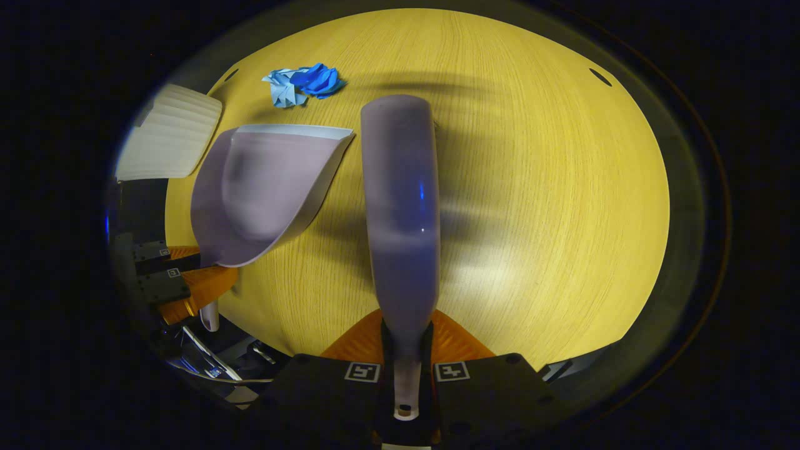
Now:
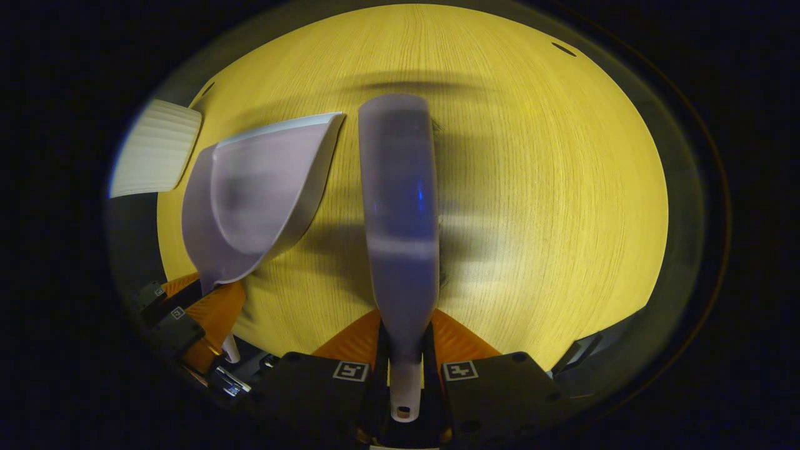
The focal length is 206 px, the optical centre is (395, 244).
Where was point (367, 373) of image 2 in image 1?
on the gripper
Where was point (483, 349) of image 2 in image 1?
on the gripper
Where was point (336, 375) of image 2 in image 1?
on the gripper
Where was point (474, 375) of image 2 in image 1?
on the gripper
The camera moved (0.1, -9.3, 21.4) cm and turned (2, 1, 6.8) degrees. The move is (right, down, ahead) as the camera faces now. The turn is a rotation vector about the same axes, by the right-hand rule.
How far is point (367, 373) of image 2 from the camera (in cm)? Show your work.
In image 1: it moves with the camera, so can't triangulate
Depth by eye: about 6.3 cm
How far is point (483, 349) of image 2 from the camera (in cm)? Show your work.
In image 1: it moves with the camera, so can't triangulate
Depth by eye: about 8.0 cm
